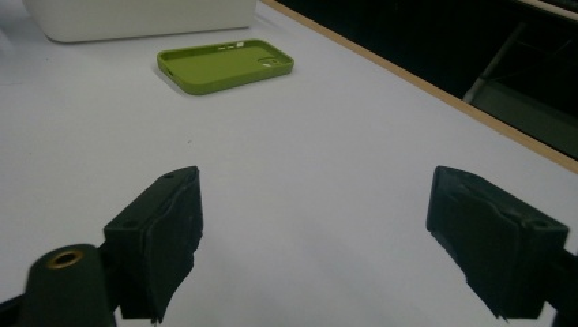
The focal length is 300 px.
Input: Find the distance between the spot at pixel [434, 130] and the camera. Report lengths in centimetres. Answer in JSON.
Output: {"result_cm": 34.8}
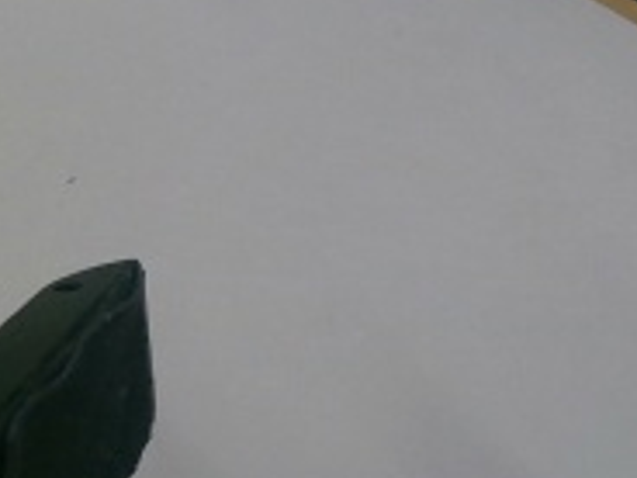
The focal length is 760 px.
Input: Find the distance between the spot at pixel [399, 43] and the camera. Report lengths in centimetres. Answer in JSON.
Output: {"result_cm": 34.8}
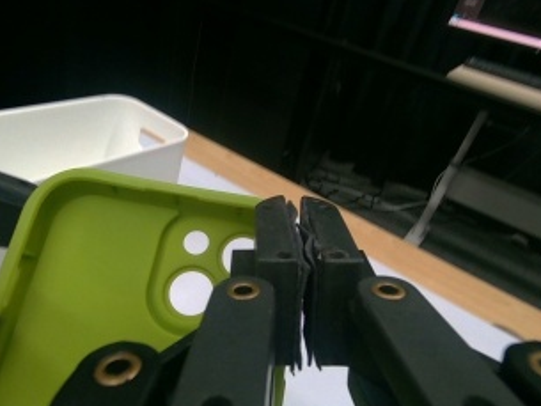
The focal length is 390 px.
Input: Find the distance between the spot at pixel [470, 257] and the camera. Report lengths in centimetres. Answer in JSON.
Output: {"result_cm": 169.5}
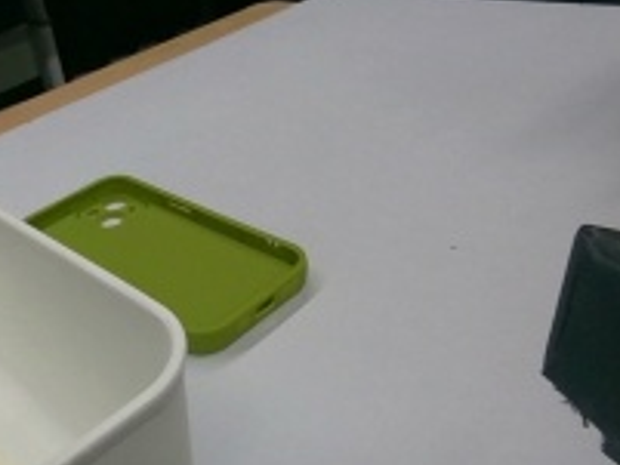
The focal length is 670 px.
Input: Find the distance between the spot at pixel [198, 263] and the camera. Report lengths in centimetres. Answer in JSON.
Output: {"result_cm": 32.8}
